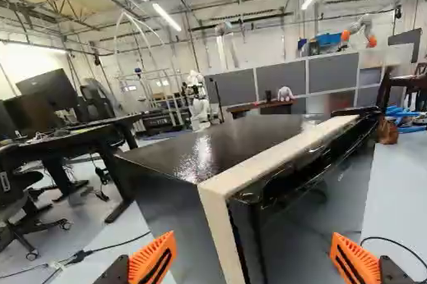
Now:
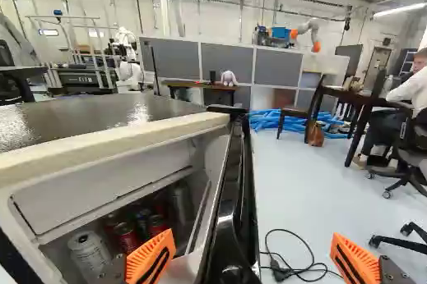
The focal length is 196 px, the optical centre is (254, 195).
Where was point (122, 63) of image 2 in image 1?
[194, 101]
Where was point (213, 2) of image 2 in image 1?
[256, 30]
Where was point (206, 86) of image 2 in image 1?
[263, 106]
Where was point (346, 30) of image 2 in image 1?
[398, 18]
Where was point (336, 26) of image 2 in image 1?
[384, 17]
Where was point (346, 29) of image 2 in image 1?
[398, 17]
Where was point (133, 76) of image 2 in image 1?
[203, 110]
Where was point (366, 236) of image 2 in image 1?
out of view
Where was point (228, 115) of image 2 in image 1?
[358, 115]
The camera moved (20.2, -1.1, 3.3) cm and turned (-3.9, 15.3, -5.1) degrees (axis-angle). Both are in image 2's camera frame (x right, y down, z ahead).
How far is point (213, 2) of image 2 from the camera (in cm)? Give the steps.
Match in image 1: (256, 30)
Lens distortion: too large to triangulate
Estimated depth ≈ 588.0 cm
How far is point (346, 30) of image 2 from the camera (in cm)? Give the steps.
Match in image 1: (398, 18)
Lens distortion: too large to triangulate
Estimated depth ≈ 692.4 cm
